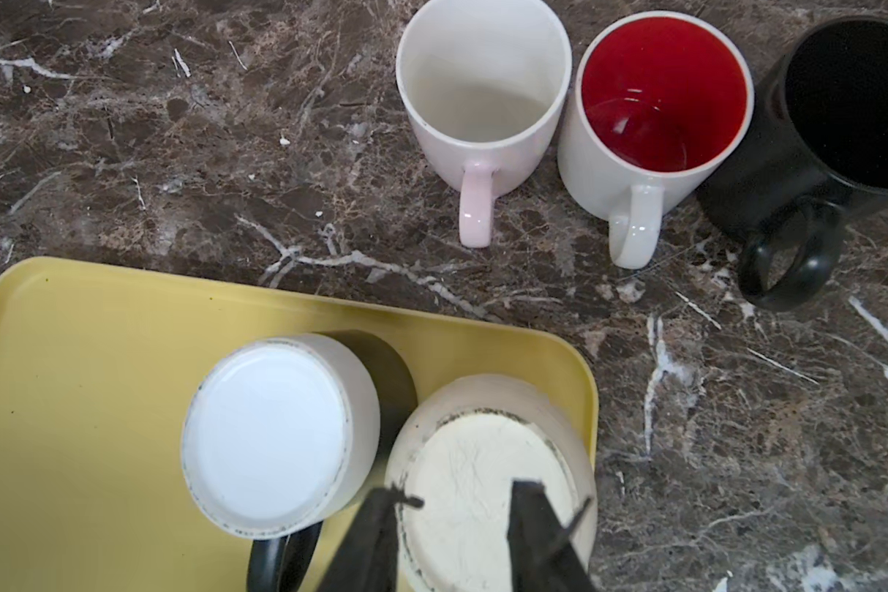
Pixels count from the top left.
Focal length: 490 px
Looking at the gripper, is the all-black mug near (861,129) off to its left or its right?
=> right
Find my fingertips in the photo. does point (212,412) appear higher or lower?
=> higher
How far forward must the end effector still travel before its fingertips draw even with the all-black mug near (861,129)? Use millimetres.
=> 193 millimetres
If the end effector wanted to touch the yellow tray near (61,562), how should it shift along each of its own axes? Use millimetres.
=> left by 220 millimetres, down by 194 millimetres, forward by 109 millimetres
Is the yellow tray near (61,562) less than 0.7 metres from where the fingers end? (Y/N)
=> Y
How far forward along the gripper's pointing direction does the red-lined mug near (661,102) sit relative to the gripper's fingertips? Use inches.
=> 9.4 inches
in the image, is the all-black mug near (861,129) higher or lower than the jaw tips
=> higher
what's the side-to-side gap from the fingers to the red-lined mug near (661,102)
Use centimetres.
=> right by 13.1 centimetres
